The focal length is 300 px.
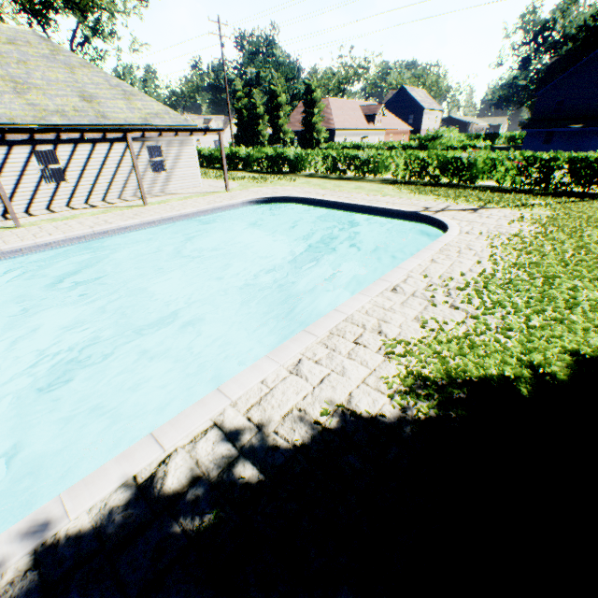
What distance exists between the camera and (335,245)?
15.1m

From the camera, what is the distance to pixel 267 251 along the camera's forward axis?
55.6 feet

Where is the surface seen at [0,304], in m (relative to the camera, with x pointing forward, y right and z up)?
(9.31, -9.30, -0.16)

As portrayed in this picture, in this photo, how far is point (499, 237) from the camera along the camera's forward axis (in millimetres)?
8836

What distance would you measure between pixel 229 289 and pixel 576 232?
38.9ft

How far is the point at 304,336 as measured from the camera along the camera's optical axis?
4652 mm

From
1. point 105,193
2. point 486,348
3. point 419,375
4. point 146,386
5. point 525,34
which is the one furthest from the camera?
point 525,34

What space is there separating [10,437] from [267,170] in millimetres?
25054

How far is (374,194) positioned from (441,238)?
7.72 metres

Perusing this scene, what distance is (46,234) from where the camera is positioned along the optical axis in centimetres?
1020

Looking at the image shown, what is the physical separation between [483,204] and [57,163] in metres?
19.5

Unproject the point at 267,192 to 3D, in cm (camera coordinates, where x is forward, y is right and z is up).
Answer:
(1677, -176, 595)

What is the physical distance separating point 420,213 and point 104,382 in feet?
38.4

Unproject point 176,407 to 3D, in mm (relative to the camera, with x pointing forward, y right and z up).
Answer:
(6633, -2726, -2415)

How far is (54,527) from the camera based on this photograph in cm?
243

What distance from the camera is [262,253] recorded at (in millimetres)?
16672

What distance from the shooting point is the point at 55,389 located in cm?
709

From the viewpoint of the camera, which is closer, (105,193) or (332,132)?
(105,193)

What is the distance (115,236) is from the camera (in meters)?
11.2

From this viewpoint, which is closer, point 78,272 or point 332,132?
point 78,272

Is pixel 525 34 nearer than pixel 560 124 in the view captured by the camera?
No

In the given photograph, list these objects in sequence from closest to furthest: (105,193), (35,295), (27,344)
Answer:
(27,344) → (35,295) → (105,193)

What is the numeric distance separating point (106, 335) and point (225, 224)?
7.64 metres
